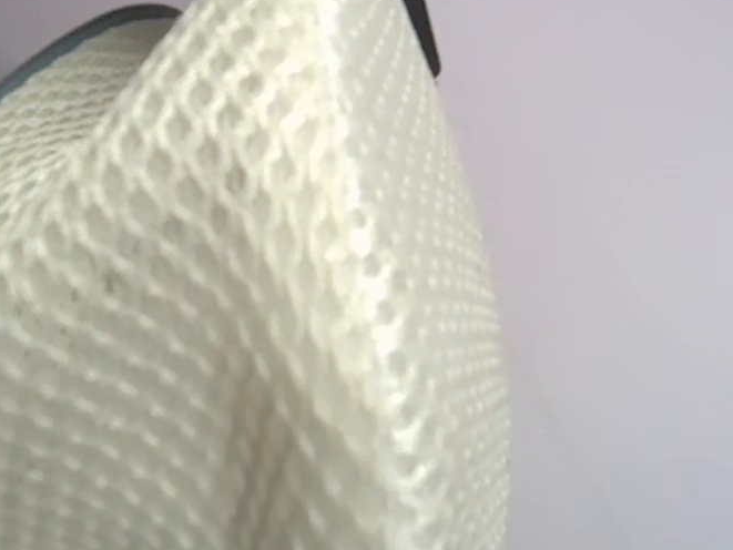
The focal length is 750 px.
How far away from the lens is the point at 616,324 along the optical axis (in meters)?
0.597

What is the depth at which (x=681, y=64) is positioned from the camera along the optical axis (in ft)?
2.101

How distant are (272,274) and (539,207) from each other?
59.5cm

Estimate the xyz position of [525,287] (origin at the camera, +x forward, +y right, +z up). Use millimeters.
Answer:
(633, 127, -7)

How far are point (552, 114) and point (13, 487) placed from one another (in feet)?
2.086

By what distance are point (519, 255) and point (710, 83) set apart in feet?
0.653

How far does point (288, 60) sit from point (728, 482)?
538 mm

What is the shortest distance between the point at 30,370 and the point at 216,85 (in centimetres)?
4.0

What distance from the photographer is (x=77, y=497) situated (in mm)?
91

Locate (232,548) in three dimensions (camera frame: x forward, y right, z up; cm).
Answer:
(8.7, -1.6, -2.9)

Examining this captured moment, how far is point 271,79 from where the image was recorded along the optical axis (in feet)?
0.269

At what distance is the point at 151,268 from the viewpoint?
81 mm

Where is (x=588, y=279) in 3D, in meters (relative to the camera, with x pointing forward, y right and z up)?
(0.615, 0.172, -0.001)

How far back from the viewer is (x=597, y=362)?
594 mm

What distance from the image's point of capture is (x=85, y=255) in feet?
0.272

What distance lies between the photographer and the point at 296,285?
0.079m

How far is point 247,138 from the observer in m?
0.080
